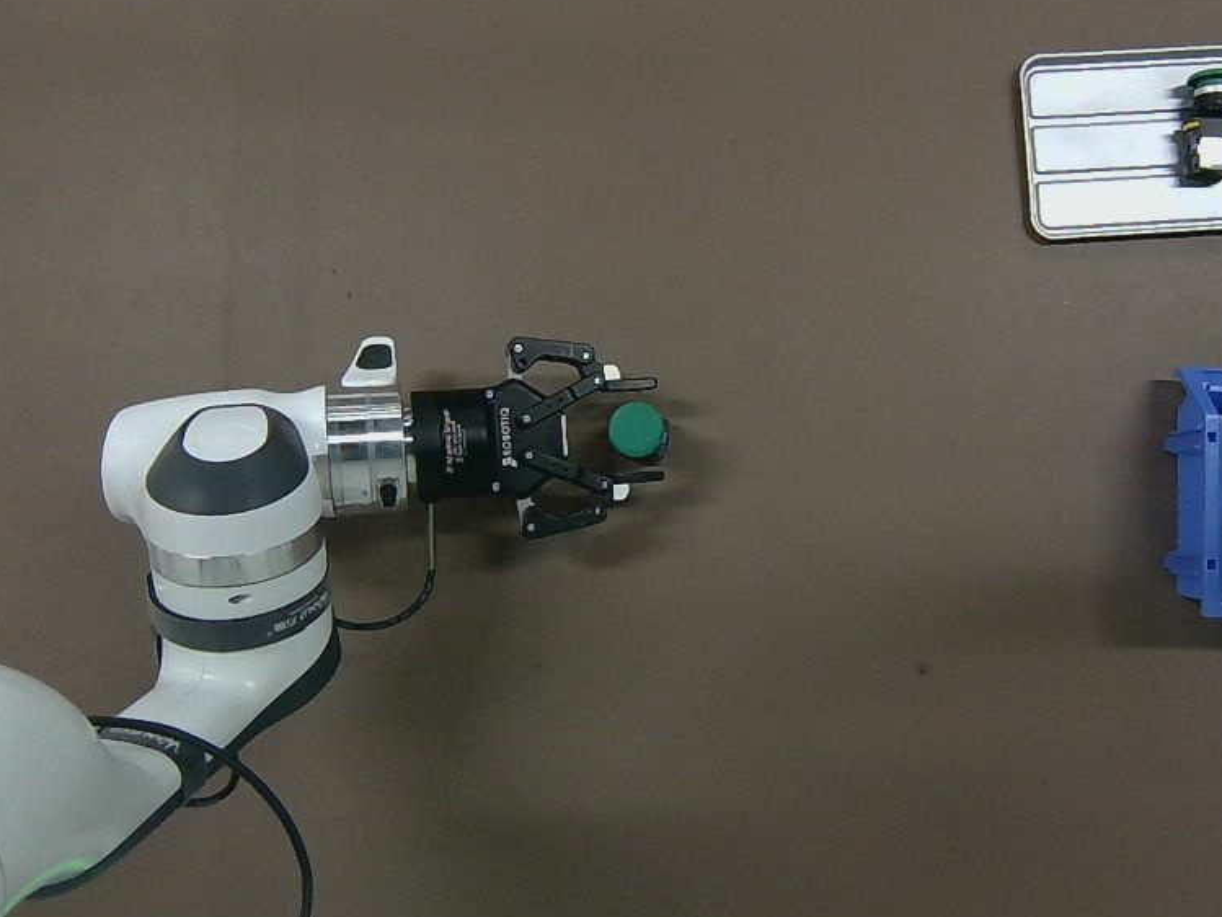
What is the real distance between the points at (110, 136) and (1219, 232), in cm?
86.6
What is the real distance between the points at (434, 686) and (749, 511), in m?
0.270
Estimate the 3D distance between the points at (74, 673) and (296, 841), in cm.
21.0
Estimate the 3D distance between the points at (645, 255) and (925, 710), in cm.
40.6
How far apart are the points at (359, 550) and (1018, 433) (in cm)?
50.8
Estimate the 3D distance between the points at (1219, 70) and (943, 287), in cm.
27.0
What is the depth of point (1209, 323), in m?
0.856
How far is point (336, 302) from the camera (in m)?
0.856
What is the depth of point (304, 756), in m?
0.825
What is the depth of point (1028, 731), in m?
0.836
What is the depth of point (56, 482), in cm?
84.4
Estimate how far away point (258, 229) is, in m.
0.859
